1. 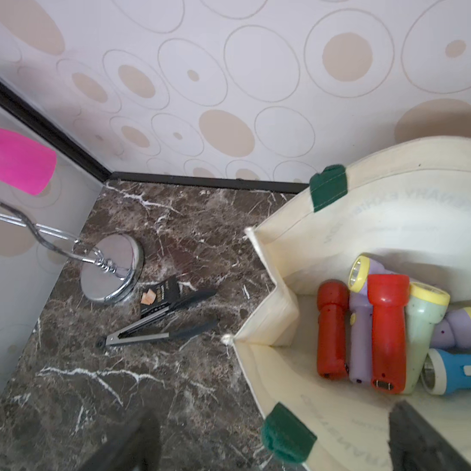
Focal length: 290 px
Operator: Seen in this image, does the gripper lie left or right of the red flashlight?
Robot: left
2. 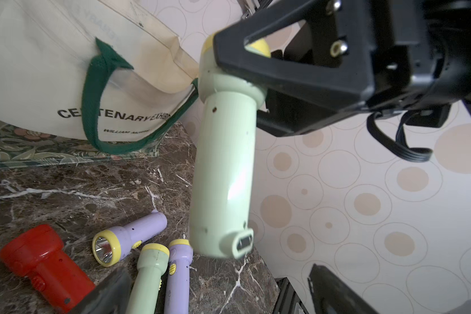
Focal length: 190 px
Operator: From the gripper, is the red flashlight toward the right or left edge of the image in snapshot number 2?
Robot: left
